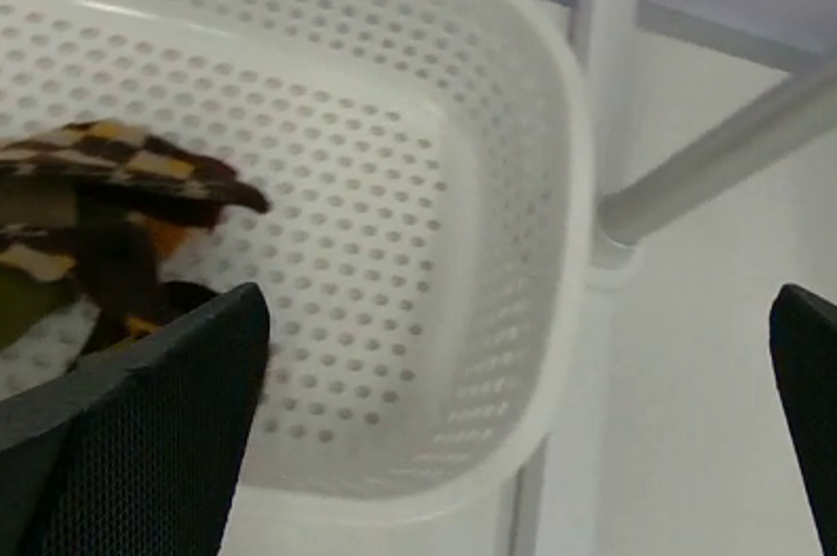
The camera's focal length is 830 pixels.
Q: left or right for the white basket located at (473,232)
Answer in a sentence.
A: To reach the white basket located at (473,232), the hand has to go left.
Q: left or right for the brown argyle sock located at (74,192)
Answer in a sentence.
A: To reach the brown argyle sock located at (74,192), the hand has to go left.
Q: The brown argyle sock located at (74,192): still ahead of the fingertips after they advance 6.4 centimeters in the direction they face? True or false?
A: true
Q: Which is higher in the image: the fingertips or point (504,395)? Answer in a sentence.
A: In the image, the fingertips appear higher than point (504,395).
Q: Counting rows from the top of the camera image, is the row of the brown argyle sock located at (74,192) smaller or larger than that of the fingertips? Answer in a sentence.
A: The row number is smaller for the brown argyle sock located at (74,192).
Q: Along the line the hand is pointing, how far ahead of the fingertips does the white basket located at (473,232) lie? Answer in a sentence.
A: In the pointing direction, the distance still to close between the jaws and the white basket located at (473,232) is 169 millimeters.
